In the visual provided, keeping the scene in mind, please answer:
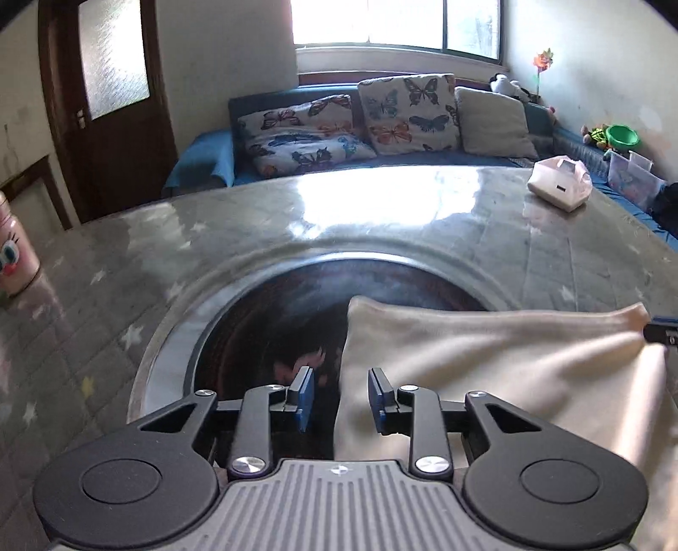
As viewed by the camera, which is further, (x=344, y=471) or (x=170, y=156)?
(x=170, y=156)

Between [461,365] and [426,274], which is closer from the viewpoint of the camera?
[461,365]

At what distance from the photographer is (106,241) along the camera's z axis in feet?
1.137

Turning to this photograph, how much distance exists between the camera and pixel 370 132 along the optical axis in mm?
1557

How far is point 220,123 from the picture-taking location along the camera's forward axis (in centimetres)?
151.6

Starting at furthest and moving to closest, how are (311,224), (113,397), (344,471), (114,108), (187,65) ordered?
(114,108), (187,65), (311,224), (113,397), (344,471)

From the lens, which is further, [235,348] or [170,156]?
[170,156]

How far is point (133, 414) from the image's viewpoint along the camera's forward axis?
0.168 meters

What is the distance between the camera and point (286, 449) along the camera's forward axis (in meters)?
0.161

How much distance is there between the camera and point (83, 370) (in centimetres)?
19.2

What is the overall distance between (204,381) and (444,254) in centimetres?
23.7

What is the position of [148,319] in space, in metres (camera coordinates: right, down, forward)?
(-0.166, 0.018, 0.235)

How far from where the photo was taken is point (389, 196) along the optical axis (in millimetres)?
390

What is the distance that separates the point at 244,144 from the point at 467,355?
1590 millimetres

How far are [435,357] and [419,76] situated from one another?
186.8 centimetres

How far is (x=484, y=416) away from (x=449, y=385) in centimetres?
10.1

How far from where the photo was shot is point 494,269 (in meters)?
0.271

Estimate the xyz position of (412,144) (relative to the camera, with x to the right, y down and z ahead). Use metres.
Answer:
(0.403, -0.858, 1.584)

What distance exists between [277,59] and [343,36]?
97.2cm

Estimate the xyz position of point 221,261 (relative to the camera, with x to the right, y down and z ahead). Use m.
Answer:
(-0.118, -0.036, 0.293)

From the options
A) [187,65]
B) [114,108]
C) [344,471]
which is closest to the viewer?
[344,471]

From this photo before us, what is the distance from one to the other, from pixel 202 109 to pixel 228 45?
0.414 m

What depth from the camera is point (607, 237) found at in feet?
1.065
